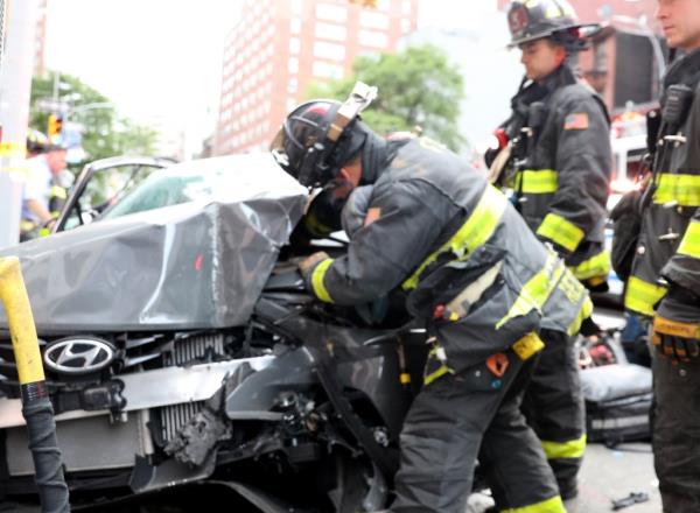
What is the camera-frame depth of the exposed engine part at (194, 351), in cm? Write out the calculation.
Opposite edges: (163, 355), (224, 347)
Actual size across the line of sight ≈ 20.1 cm
Size in pixels = √((224 - 163)² + (355 - 347)²) = 62 px
Focal length ≈ 830 px
Depth = focal length · actual size / size in pixels = 830 · 20.1 / 62 = 269.1 cm
